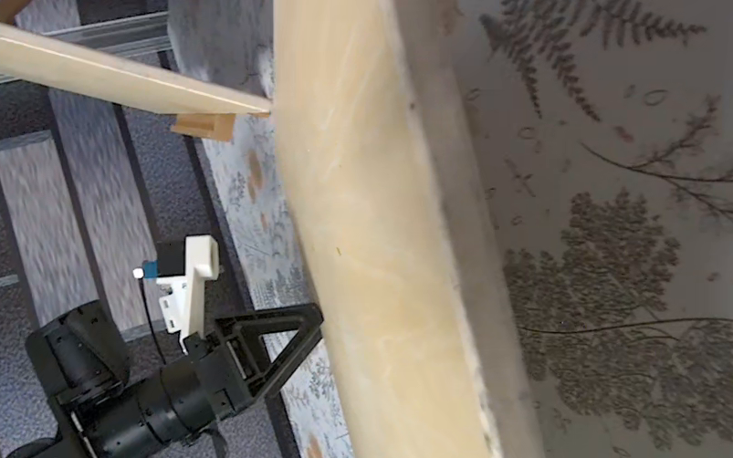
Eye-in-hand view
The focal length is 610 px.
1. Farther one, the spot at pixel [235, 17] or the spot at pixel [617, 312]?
spot at pixel [235, 17]
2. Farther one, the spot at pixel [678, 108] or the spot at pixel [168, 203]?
spot at pixel [168, 203]
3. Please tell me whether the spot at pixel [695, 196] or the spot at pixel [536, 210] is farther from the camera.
spot at pixel [536, 210]
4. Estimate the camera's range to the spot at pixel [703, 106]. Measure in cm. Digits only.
19
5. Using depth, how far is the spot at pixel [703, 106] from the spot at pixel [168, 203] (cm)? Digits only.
78
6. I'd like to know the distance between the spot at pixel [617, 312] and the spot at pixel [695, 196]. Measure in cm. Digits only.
5
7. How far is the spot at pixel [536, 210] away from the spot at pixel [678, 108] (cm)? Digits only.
7
